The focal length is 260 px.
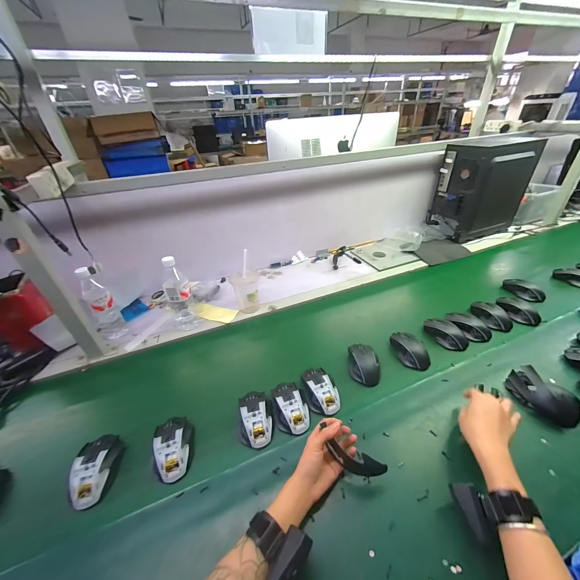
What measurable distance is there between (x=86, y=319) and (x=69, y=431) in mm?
283

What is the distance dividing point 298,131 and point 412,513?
1190 millimetres

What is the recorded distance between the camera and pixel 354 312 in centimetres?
80.1

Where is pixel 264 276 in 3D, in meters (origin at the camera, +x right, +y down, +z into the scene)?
(-0.103, -0.055, 1.041)

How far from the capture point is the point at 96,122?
2.13m

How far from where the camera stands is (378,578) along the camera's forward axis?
1.165ft

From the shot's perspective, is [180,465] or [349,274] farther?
[349,274]

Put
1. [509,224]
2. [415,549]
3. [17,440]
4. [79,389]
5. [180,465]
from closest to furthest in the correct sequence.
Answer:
1. [415,549]
2. [180,465]
3. [17,440]
4. [79,389]
5. [509,224]

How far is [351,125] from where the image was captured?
1102 mm

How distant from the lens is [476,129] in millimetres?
1466

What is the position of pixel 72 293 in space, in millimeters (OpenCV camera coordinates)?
(-507, 9, 600)

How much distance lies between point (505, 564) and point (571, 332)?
0.67 metres

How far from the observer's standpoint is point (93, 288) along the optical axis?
696mm

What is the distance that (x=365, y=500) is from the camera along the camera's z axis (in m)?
0.42

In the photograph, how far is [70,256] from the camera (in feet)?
1.75

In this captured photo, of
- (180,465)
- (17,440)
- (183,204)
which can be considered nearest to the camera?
(180,465)

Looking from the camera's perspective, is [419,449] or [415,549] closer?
[415,549]

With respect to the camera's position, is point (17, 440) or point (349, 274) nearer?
point (17, 440)

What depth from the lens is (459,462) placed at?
1.529ft

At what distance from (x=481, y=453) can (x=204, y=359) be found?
0.69m

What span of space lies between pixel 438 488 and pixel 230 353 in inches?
23.30

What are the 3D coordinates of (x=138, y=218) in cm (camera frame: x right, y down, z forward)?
(-47.0, -22.1, 79.8)

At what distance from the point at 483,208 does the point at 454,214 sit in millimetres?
111
